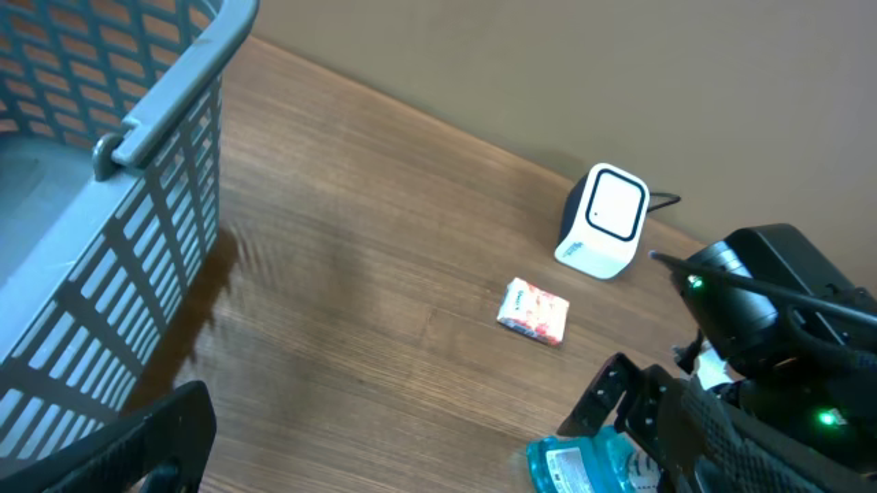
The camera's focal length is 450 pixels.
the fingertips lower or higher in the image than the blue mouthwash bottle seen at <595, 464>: higher
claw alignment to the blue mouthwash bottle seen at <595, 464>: right by 12.4 centimeters, down by 23.8 centimeters
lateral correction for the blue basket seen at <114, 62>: left
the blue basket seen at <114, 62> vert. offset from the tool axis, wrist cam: up by 5.1 centimeters
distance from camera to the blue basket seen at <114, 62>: 35.2 centimeters
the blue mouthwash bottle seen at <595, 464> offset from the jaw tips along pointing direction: 16.9 centimeters
